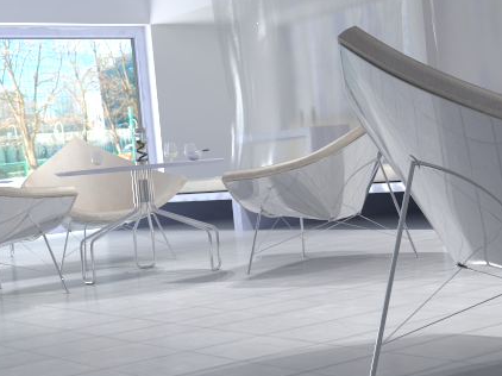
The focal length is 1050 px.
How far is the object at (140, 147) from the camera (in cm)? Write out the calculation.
Edge pixels: (139, 127), (141, 163)
True size ≈ 18.1 cm
Apparent size = √((141 − 139)² + (163 − 127)²) = 36 px
Depth = focal length × true size ÷ apparent size = 1050 × 18.1 ÷ 36 = 527.9 cm
